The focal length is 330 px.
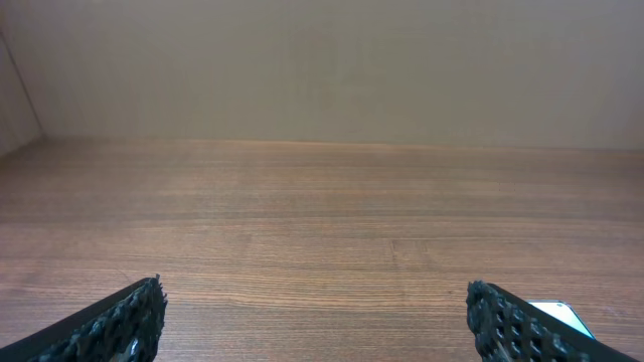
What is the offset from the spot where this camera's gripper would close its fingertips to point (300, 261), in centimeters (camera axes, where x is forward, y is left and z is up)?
(25.6, 2.3, -5.2)

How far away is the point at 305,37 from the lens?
1.778 feet

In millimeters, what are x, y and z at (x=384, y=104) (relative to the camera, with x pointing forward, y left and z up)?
(597, -114, 143)

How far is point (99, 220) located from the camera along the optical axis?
16.02 inches

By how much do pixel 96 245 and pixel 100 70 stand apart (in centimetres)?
37.1

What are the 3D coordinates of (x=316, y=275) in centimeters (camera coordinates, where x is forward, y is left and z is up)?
(33.5, 0.6, -9.6)

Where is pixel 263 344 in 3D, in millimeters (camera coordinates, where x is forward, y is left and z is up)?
(267, 49, -133)

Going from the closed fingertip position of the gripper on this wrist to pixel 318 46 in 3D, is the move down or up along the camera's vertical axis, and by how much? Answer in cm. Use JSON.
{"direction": "up", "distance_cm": 26.2}

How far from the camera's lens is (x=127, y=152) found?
1.906 feet

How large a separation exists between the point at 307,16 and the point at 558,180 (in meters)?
0.48

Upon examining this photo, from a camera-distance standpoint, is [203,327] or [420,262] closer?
[203,327]

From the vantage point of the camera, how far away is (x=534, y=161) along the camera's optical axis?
57.5 cm

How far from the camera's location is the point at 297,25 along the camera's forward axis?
1.749 ft

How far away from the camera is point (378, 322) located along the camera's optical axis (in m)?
0.29

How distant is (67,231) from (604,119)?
34.68 inches

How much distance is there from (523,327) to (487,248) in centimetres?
33.6

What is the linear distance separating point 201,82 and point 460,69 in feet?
1.50

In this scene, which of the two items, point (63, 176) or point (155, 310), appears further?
point (63, 176)

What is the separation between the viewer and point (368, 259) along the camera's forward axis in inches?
14.02

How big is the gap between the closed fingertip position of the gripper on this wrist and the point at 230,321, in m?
0.22

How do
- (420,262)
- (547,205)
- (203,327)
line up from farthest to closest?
1. (547,205)
2. (420,262)
3. (203,327)

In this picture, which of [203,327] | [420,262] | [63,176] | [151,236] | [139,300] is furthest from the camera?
[63,176]

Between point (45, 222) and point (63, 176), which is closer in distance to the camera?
point (45, 222)

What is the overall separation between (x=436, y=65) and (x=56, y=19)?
25.24 inches

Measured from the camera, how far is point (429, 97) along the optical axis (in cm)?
59.0

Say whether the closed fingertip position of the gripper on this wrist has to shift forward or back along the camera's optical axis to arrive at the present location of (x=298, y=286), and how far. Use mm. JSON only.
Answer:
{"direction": "forward", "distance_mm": 226}

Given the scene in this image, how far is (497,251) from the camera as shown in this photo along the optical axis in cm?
37.0
